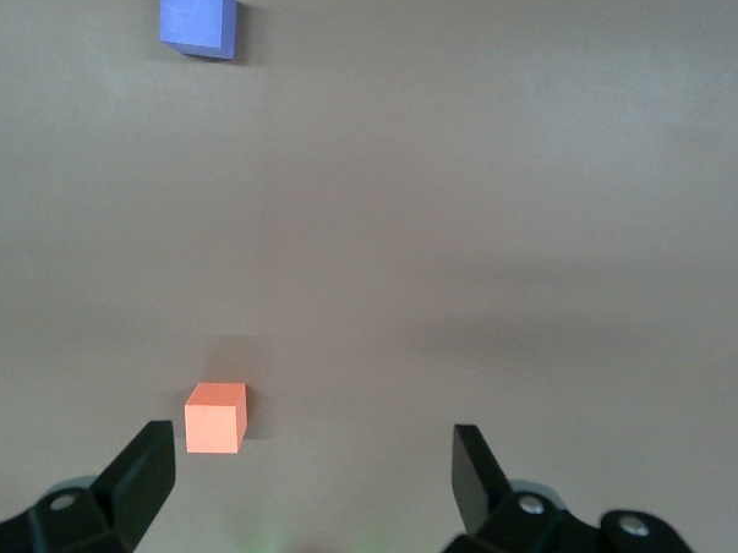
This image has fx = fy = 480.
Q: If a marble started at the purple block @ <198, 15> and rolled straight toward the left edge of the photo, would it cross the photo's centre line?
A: No.
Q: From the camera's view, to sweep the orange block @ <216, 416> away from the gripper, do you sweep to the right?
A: No.
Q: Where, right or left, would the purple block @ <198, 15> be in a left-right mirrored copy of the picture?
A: Right.
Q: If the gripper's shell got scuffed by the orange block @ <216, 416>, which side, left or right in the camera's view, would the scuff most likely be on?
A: Left.
